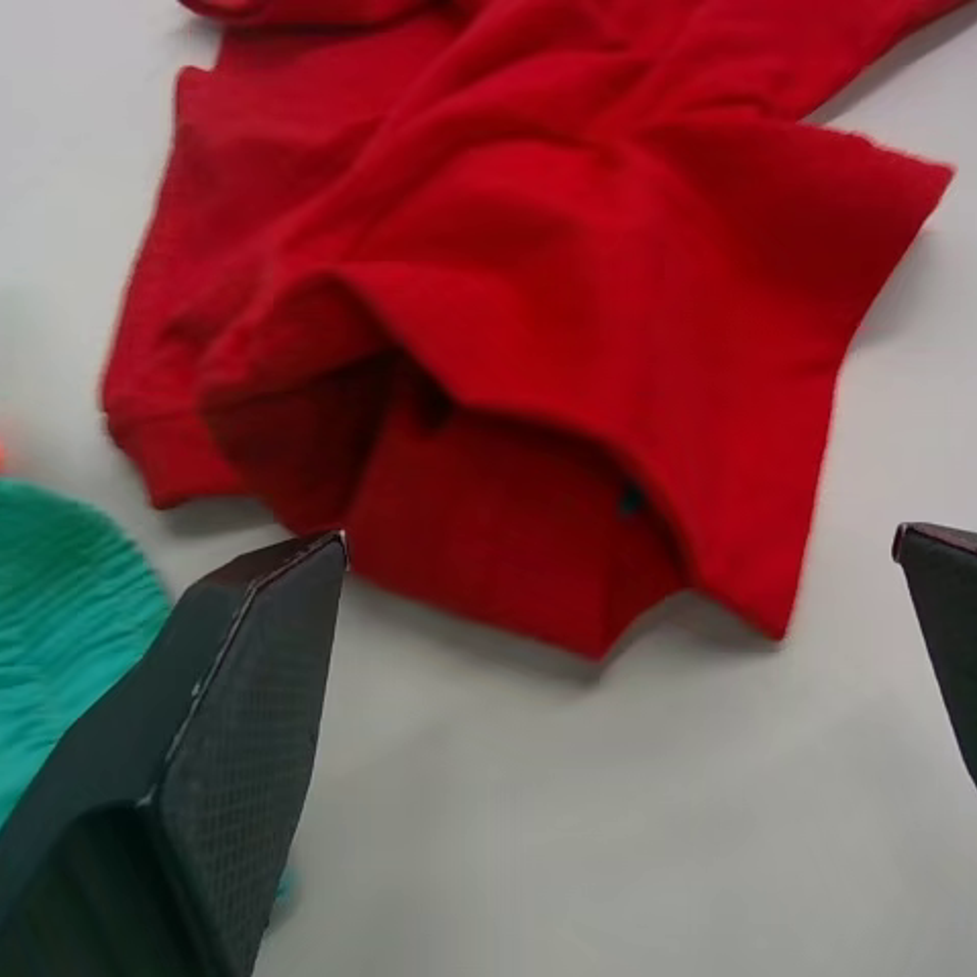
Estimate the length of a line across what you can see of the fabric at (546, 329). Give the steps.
Physical span ≈ 16.2 cm
Endpoints: (119, 329), (853, 329)
Apparent span = 853 − 119 = 734 px
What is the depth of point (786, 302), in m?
0.155
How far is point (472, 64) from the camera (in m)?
0.189
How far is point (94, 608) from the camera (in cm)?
13.6
